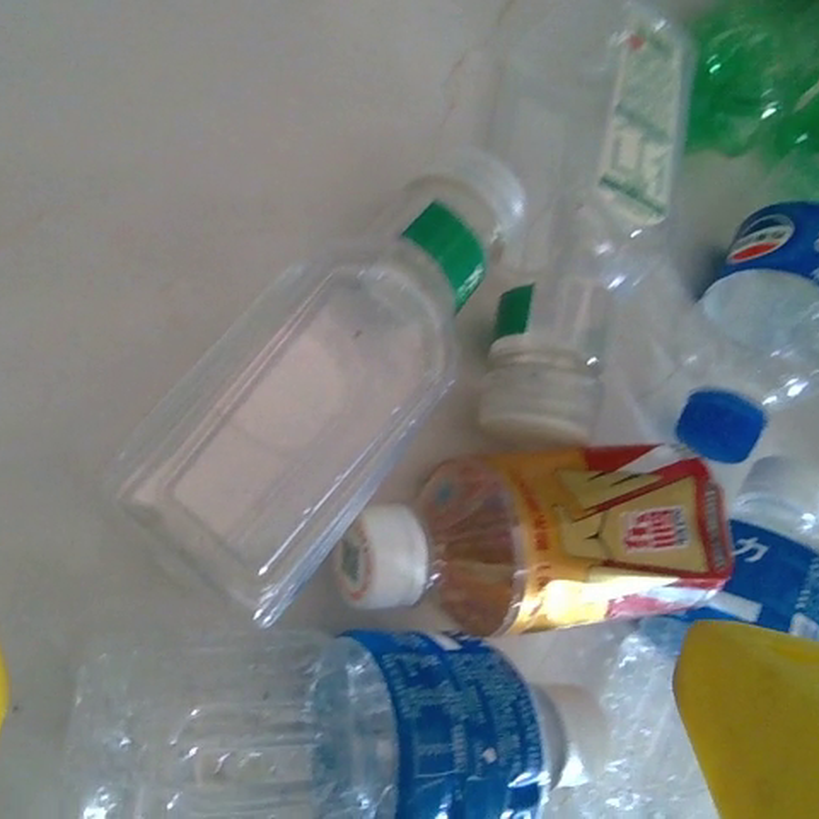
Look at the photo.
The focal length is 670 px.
1. I'm about to grab the orange-labelled bottle at (557,546). How wide is it in centimetres?
5.3 cm
2. please estimate depth for the blue-labelled bottle at (377,715)
Measure in centimetres.
17.3 cm
